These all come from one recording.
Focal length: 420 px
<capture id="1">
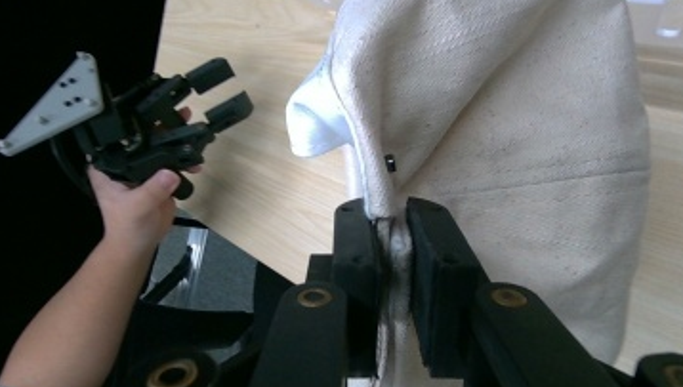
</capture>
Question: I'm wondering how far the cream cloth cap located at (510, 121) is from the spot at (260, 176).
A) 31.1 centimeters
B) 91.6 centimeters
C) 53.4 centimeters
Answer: A

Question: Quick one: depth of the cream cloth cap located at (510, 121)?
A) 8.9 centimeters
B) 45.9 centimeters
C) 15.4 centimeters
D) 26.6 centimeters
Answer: C

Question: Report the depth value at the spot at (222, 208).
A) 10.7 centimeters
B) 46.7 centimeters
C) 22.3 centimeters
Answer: B

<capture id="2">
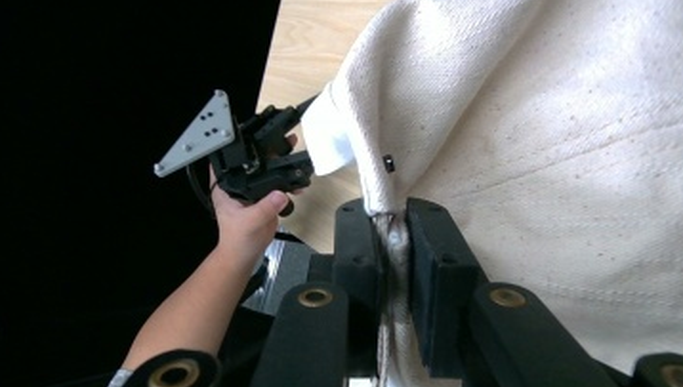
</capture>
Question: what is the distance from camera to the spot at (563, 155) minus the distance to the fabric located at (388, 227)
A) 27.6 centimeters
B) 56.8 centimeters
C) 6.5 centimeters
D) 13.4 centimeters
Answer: C

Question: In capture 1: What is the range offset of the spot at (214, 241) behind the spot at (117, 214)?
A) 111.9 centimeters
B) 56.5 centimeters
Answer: A

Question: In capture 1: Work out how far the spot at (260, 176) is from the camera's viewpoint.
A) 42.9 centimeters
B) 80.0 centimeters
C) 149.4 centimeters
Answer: A

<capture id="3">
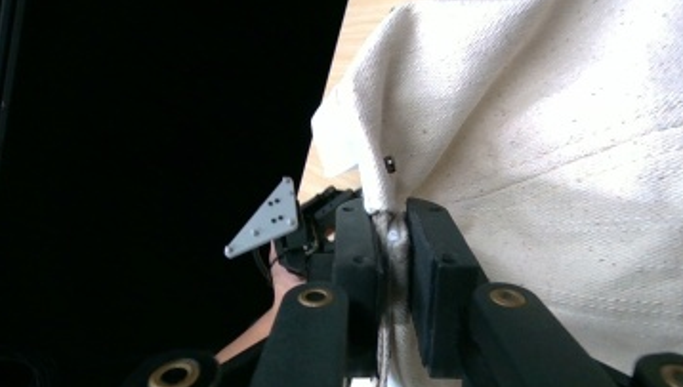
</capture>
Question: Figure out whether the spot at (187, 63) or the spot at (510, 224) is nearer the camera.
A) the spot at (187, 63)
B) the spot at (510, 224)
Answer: B

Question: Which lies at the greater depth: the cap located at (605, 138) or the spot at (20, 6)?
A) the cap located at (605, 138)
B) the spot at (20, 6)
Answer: B

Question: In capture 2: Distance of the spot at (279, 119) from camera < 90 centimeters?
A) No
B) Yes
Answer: B

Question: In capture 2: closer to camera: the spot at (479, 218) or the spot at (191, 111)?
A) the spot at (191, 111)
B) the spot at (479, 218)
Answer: B

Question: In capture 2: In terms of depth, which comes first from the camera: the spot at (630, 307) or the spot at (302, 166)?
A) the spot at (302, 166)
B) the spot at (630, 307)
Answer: B

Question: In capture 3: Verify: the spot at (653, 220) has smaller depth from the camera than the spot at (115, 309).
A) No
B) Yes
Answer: B

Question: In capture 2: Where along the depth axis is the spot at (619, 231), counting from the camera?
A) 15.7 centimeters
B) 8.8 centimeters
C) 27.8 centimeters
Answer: A

